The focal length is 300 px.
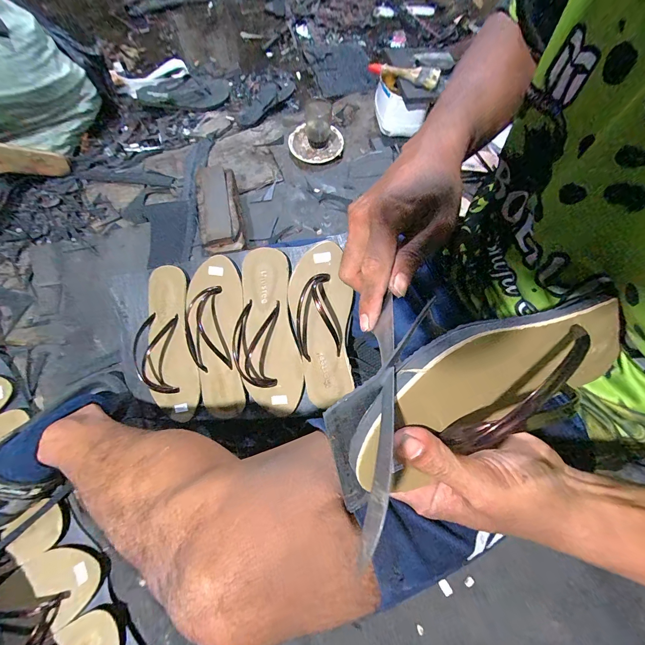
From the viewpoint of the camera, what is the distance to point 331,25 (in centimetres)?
108.1

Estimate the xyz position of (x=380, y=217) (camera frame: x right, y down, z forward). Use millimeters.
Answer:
(39, -72, 206)

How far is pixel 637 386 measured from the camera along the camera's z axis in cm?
25.3

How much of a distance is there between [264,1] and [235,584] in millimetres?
1636

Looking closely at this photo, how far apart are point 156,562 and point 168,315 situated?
35.5 centimetres

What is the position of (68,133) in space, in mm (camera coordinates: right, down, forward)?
(-611, -454, 730)

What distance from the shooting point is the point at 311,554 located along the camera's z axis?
0.177m

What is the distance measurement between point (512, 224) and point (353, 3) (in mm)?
1352

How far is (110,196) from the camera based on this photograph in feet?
2.256

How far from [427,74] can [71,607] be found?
1.151 m

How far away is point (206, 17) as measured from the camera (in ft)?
4.005

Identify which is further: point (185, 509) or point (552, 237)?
point (552, 237)

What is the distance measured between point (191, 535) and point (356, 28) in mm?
1468

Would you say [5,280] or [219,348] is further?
[5,280]

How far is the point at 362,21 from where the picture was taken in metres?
1.070

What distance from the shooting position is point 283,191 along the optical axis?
2.369 feet

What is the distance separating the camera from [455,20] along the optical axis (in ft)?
3.540

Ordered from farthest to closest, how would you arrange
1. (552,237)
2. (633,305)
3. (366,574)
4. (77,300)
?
(77,300) > (552,237) > (633,305) > (366,574)

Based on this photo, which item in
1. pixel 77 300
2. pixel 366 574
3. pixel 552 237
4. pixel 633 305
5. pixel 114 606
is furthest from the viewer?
pixel 77 300

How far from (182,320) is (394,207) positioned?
388 mm

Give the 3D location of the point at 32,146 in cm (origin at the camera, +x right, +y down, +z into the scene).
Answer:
(-65.2, -39.6, 68.1)

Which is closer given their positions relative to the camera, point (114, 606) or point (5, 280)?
point (114, 606)

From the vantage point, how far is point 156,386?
0.481m
